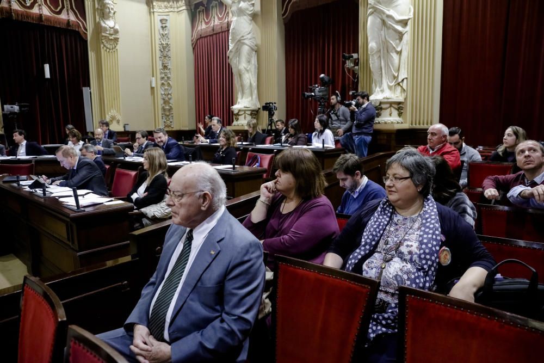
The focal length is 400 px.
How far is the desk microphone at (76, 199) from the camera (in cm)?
283.4
